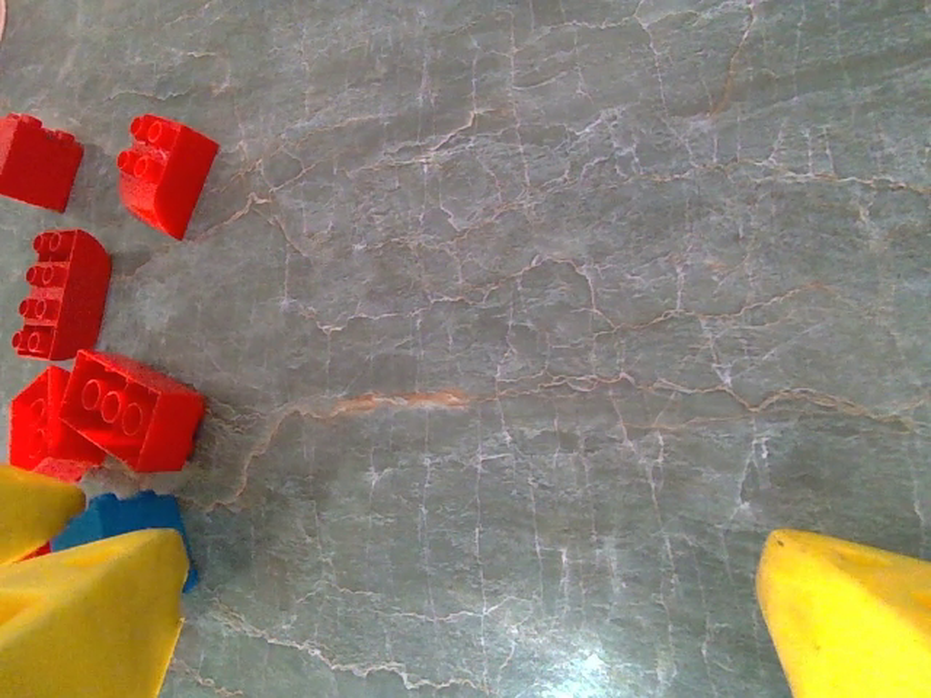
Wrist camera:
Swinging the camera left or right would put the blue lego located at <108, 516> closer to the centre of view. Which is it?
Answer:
left
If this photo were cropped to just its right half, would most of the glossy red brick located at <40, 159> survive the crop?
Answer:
no
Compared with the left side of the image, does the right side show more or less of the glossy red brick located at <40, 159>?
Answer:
less
